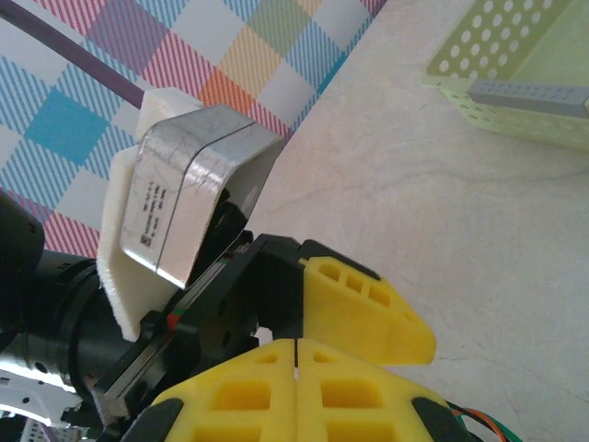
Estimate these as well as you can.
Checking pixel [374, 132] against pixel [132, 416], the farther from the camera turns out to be pixel [374, 132].
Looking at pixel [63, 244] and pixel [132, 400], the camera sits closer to pixel [132, 400].
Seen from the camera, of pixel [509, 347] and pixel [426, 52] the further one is pixel [426, 52].
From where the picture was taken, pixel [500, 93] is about 23.3 cm away.
